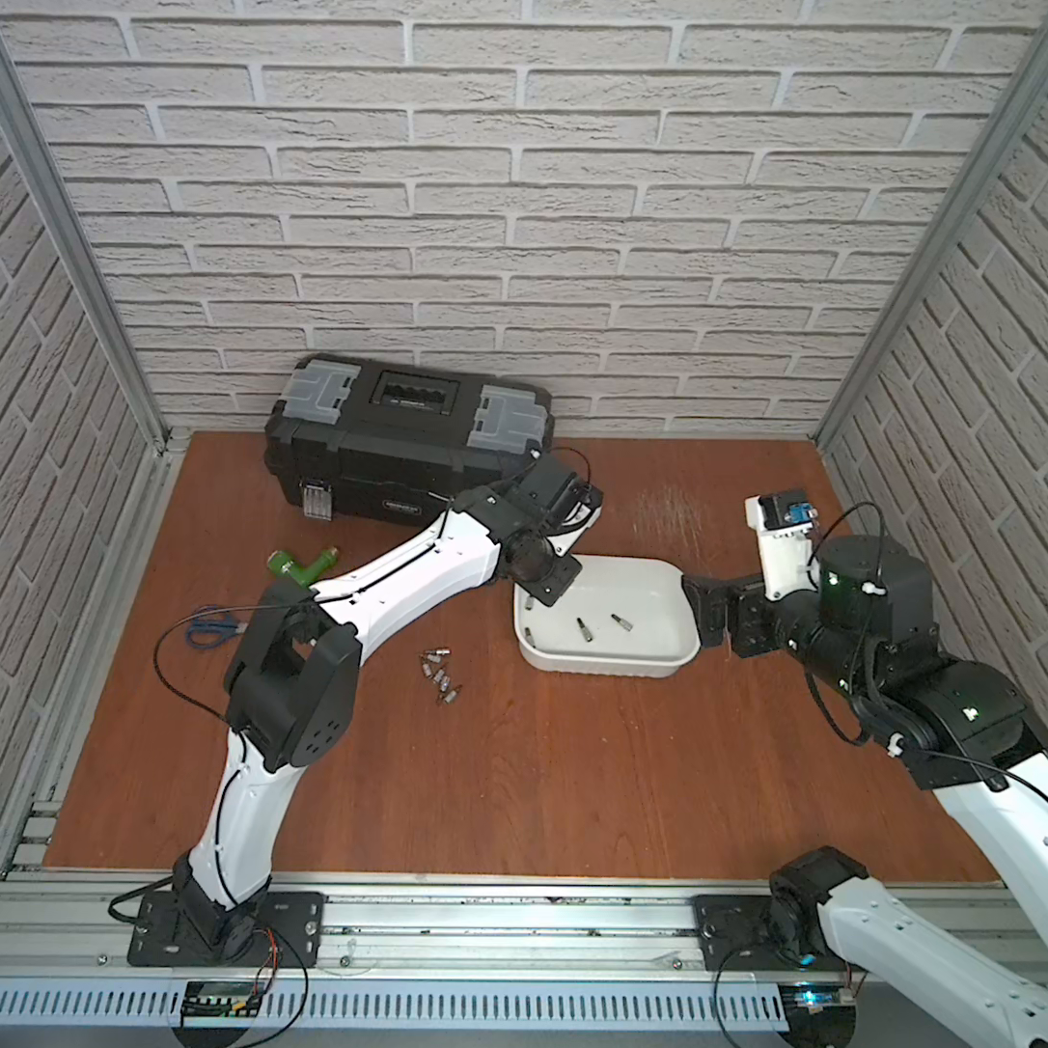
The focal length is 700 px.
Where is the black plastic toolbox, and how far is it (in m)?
(419, 438), 0.982 m
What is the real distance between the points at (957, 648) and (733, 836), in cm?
41.3
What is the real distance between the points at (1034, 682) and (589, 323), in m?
0.730
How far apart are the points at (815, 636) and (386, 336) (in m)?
0.778
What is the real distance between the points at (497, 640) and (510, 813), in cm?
23.1
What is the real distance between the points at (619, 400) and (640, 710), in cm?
53.7
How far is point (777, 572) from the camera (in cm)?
60.3
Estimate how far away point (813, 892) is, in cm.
65.0
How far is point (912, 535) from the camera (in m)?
1.031
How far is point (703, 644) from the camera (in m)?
0.638
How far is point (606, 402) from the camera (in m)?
1.212
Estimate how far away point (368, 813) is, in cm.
83.6
